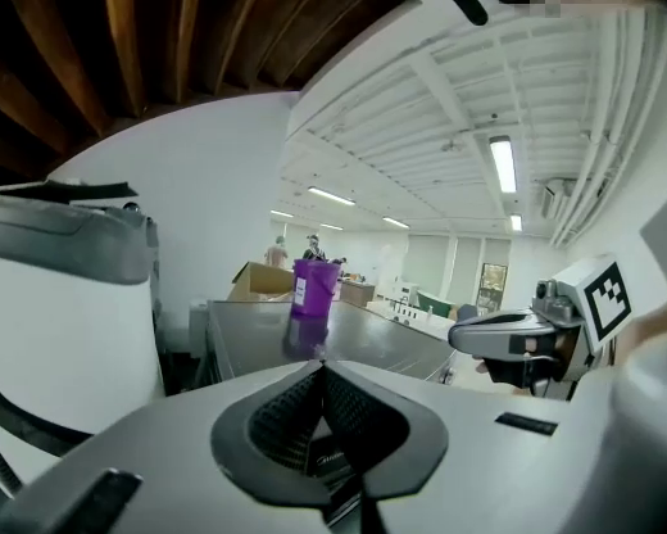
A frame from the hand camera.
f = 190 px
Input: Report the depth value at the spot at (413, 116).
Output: 162.2 cm
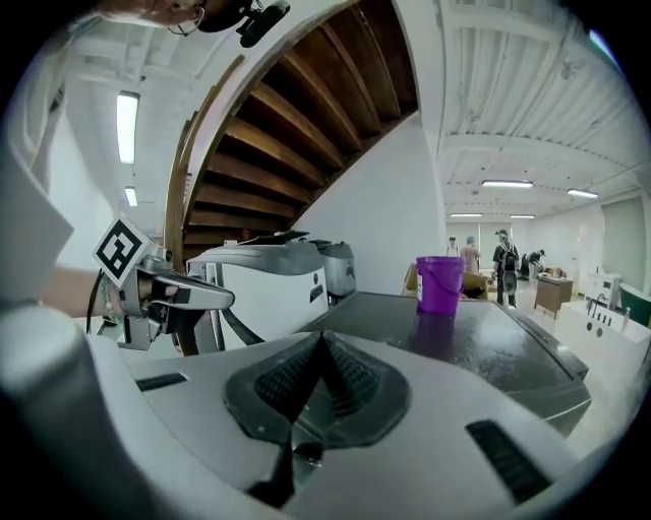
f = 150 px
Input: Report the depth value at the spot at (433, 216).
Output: 127.4 cm
